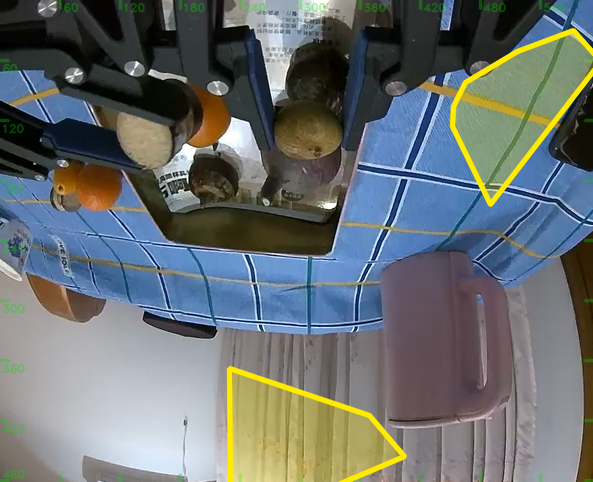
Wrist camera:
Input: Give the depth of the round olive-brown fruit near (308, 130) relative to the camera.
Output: 0.102 m
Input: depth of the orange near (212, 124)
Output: 0.143 m
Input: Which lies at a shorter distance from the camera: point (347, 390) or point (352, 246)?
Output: point (352, 246)
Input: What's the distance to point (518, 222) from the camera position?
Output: 0.238 m
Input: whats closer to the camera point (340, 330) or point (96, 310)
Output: point (340, 330)
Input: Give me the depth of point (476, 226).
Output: 0.259 m
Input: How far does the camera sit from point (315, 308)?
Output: 0.429 m
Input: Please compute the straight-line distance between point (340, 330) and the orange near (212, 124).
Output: 0.397 m
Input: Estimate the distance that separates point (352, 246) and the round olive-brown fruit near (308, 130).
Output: 0.224 m
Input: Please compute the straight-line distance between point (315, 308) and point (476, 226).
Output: 0.264 m
